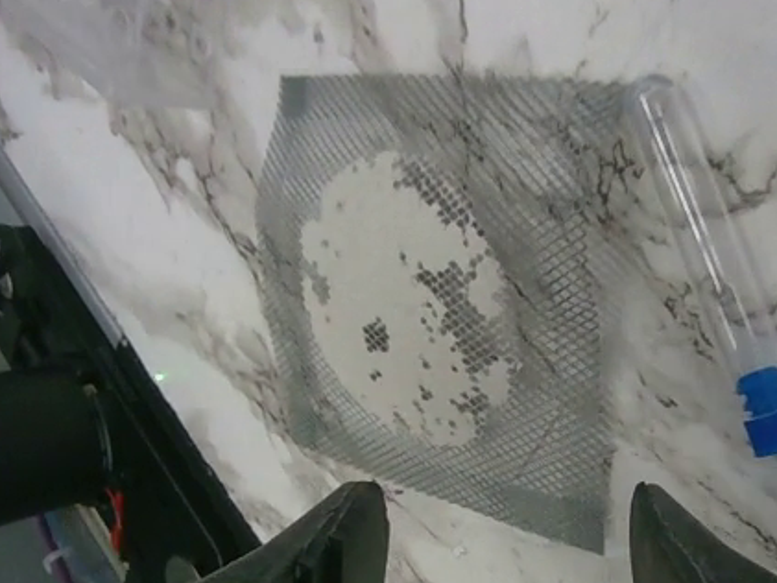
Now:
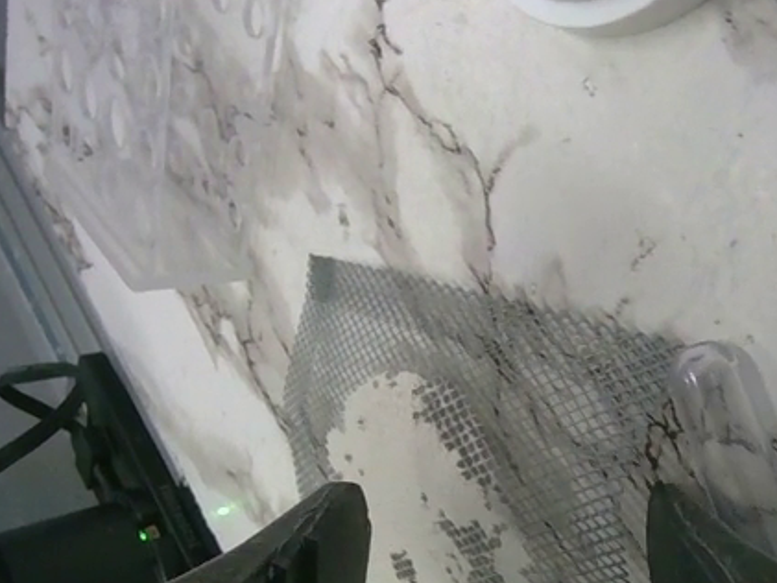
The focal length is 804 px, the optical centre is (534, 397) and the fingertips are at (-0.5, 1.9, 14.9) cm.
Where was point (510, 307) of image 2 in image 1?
[480, 87]
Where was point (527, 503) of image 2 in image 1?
[496, 249]
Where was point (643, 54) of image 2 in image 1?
out of view
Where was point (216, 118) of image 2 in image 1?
out of view
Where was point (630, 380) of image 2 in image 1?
[585, 131]
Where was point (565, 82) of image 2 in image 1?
out of view
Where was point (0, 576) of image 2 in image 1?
out of view
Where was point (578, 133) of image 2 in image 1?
out of view
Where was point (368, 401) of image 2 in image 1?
[346, 185]
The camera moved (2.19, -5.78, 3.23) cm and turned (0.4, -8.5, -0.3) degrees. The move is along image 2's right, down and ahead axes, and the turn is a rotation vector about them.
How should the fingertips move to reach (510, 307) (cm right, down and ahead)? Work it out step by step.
Match in image 1: (480, 87)
Lens distortion: small
Without the rotation = (480, 87) rotated by (-0.4, 8.5, 0.3) degrees = (601, 93)
Parallax in y = 93 − 307 = -214 px
Pixels from centre = 93 − 397 = -304 px
Depth = (focal length × move down − pixels from centre × move ahead) ÷ parallax = (804 × (-5.78) − (-304) × 3.23) ÷ (-214) = (-4647.12 − (-981.92)) ÷ (-214) = -3665.2 ÷ (-214) = 17.1 cm
Right of the camera = (x − centre x) × depth ÷ focal length = (510 − 534) × 17.1 ÷ 804 = -0.5 cm
Down from the camera = (y − centre y) × depth ÷ focal length = (307 − 397) × 17.1 ÷ 804 = -1.9 cm
From the fingertips = (right, down, depth) − fingertips = (-0.5, -1.9, 17.1) − (-0.5, 1.9, 14.9) = (0.0, -3.8, 2.2) cm
Between the fingers? no
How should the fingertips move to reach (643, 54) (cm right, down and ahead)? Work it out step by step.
Match in image 1: out of view, so can't triangulate
Estimated depth ≈ 13.5 cm
Right of the camera = (x − centre x) × depth ÷ focal length = (643 − 534) × 13.5 ÷ 804 = 1.8 cm
Down from the camera = (y − centre y) × depth ÷ focal length = (54 − 397) × 13.5 ÷ 804 = -5.8 cm
From the fingertips = (right, down, depth) − fingertips = (1.8, -5.8, 13.5) − (-0.5, 1.9, 14.9) = (2.3, -7.7, -1.4) cm
Between the fingers? no
